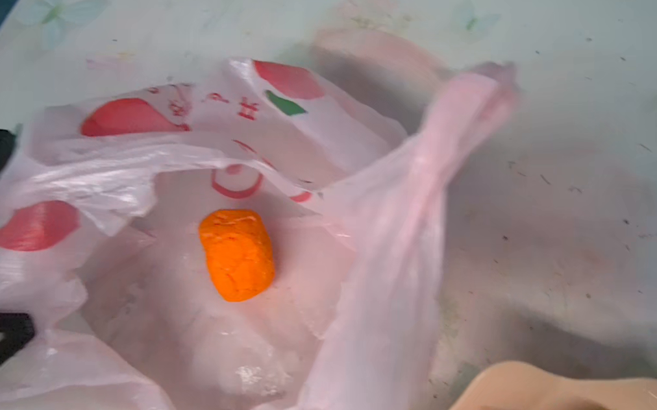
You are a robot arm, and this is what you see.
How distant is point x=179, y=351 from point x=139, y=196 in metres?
0.167 m.
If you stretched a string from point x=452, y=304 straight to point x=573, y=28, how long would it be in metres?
0.276 m.
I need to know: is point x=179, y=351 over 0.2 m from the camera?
Yes.
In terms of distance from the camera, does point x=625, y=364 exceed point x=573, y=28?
No.
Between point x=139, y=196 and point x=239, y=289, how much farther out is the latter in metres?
0.079 m.
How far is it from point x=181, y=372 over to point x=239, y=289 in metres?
0.093 m.
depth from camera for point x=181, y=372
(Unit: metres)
0.373 m.
